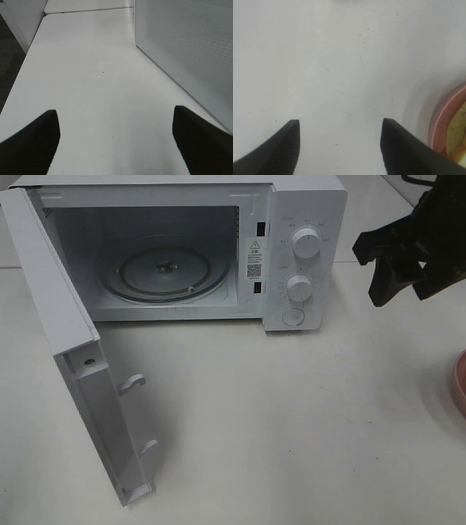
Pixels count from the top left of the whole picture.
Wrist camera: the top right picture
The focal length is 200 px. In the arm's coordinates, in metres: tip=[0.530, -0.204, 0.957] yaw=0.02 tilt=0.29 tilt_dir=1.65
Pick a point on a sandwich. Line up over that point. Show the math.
Sandwich: at (455, 135)
Going straight down, the gripper lands at: (339, 91)
Offset right in the picture ≈ 0.174 m
Offset up in the picture ≈ -0.059 m
Picture right, in the arm's axes = (cos(yaw), sin(yaw)) = (cos(0.02), sin(0.02)) = (1.000, 0.020)
Picture up, in the arm's axes = (-sin(yaw), cos(yaw)) = (-0.020, 1.000)
Move = offset right × picture right + offset up × picture up = 0.174 × (1.000, 0.020) + (-0.059) × (-0.020, 1.000) = (0.175, -0.056) m
Target = tip + move = (0.530, -0.204) + (0.175, -0.056) = (0.705, -0.260) m
Distance to move = √(0.175² + (-0.056)²) = 0.184 m
Lined up already (within 0.02 m)? 0.184 ≥ 0.02, so no
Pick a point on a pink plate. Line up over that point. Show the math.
Pink plate: at (440, 123)
Going straight down, the gripper lands at: (339, 91)
Offset right in the picture ≈ 0.161 m
Offset up in the picture ≈ -0.048 m
Picture right, in the arm's axes = (cos(yaw), sin(yaw)) = (cos(0.02), sin(0.02)) = (1.000, 0.020)
Picture up, in the arm's axes = (-sin(yaw), cos(yaw)) = (-0.020, 1.000)
Move = offset right × picture right + offset up × picture up = 0.161 × (1.000, 0.020) + (-0.048) × (-0.020, 1.000) = (0.162, -0.045) m
Target = tip + move = (0.530, -0.204) + (0.162, -0.045) = (0.692, -0.249) m
Distance to move = √(0.162² + (-0.045)²) = 0.168 m
Lined up already (within 0.02 m)? 0.168 ≥ 0.02, so no
